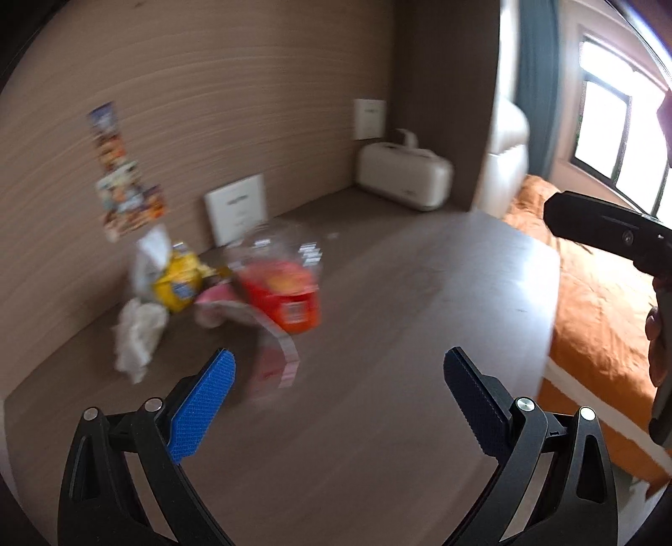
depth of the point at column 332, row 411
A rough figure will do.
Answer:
190 mm
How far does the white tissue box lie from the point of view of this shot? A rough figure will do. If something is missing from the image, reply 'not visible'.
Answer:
424 mm
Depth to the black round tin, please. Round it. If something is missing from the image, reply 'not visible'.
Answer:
not visible
